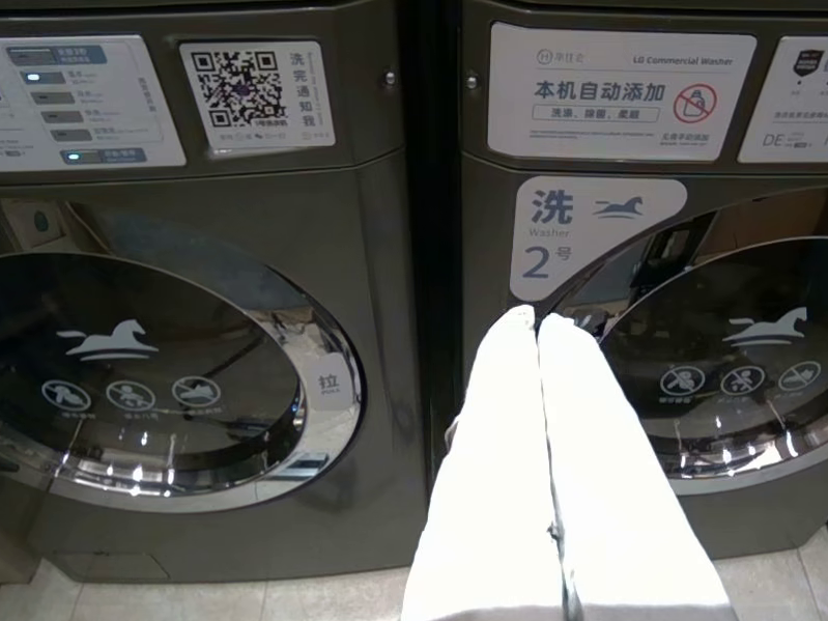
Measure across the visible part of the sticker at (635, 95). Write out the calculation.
Real size ≈ 19.1 cm
Edges: (488, 88), (736, 101)
Size in the image = sqrt((736 - 488)^2 + (101 - 88)^2) = 248 px
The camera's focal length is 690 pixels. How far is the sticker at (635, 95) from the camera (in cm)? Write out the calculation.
Depth = focal length * real size / size in the image = 690 * 19.1 / 248 = 53.1 cm
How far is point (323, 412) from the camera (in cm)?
83.4
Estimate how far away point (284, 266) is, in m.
0.65
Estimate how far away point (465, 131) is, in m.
0.57
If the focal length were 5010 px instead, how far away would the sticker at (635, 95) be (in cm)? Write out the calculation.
Depth = focal length * real size / size in the image = 5010 * 19.1 / 248 = 385.9 cm
